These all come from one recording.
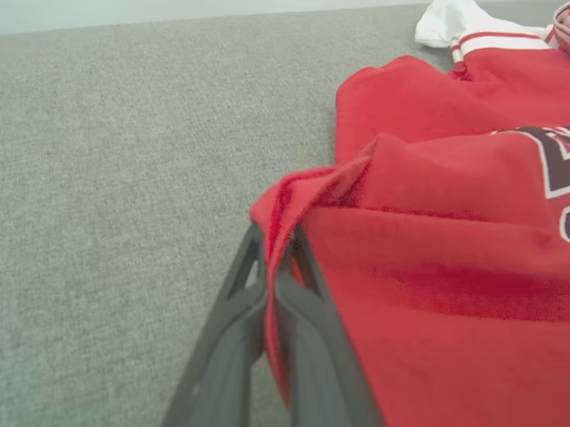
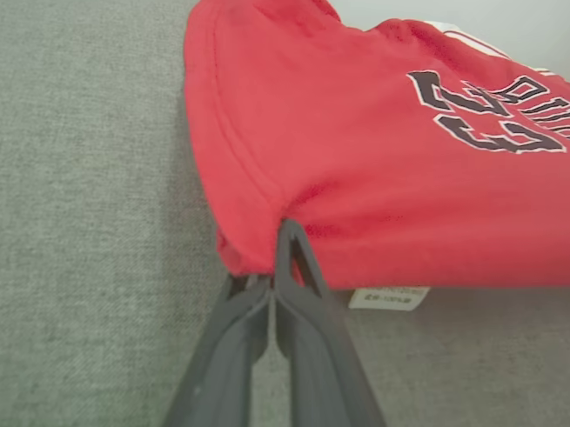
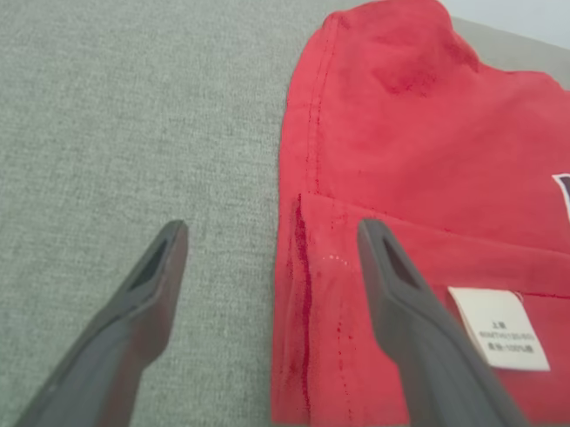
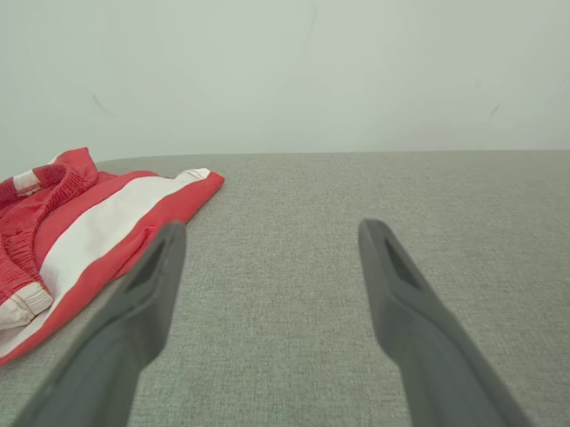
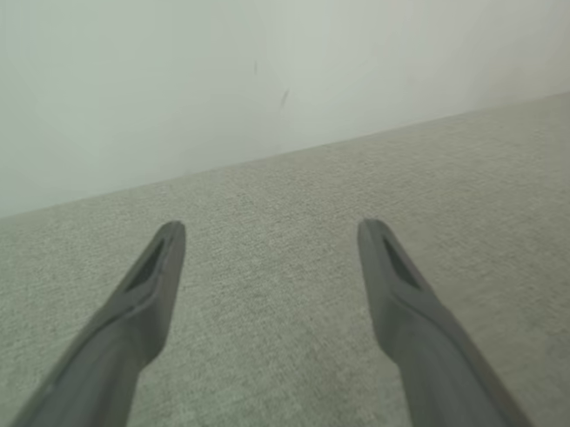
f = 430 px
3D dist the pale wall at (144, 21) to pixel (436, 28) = 35.9 centimetres
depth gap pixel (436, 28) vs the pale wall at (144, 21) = 15.8 centimetres
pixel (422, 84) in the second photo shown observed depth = 28.4 centimetres
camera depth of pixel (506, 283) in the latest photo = 16.0 centimetres
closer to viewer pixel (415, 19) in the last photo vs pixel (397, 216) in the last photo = pixel (397, 216) in the last photo
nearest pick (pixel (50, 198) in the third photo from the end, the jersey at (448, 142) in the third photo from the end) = pixel (50, 198) in the third photo from the end
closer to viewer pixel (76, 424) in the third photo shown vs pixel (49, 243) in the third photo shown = pixel (76, 424) in the third photo shown
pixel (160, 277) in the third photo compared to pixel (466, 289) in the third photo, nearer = pixel (160, 277) in the third photo
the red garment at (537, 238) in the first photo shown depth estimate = 16.5 centimetres
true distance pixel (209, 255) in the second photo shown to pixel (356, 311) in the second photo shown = 5.6 centimetres
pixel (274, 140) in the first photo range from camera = 21.4 centimetres
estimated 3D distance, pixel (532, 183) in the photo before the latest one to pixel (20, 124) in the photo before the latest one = 68.4 centimetres
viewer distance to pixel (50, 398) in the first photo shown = 12.0 centimetres
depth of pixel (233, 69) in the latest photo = 42.6 centimetres
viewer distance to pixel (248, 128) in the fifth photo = 45.9 centimetres
